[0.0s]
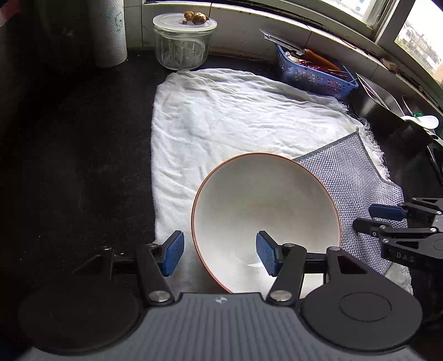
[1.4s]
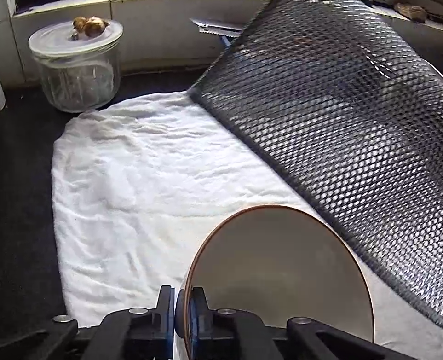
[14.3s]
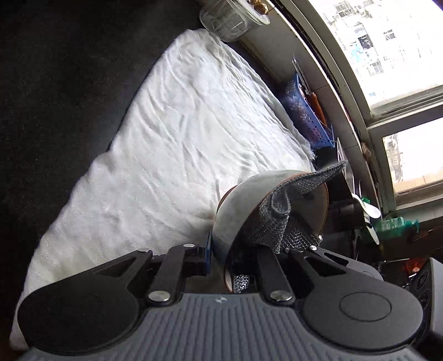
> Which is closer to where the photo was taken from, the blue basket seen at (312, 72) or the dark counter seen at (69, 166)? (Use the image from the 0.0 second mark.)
dark counter
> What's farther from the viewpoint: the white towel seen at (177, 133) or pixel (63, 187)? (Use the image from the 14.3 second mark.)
white towel seen at (177, 133)
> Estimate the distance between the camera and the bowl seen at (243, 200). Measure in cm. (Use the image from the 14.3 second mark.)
11.4
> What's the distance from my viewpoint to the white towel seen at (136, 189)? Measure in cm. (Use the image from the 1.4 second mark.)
28.2
